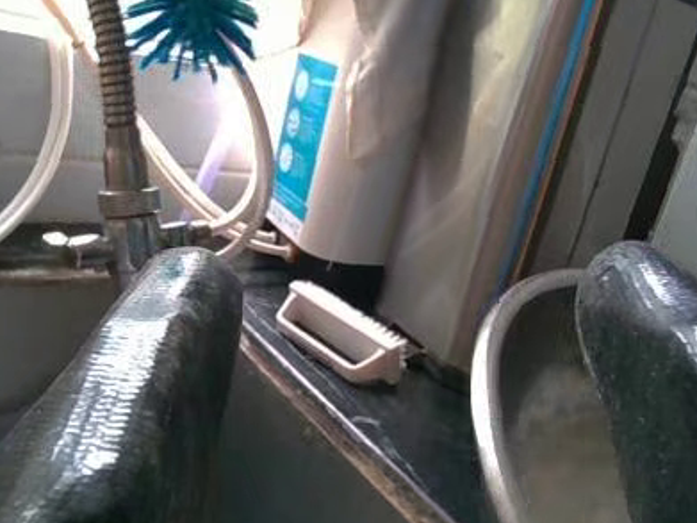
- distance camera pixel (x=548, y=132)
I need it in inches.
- Approximately 14.0 in.
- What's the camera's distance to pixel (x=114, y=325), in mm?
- Its depth is about 77 mm.
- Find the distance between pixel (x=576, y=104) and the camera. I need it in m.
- I'd estimate 0.354 m.
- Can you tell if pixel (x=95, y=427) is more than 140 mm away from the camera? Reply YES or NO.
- NO
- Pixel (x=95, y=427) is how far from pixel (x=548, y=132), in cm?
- About 33.0 cm, straight-line.
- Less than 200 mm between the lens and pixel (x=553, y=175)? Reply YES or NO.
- NO
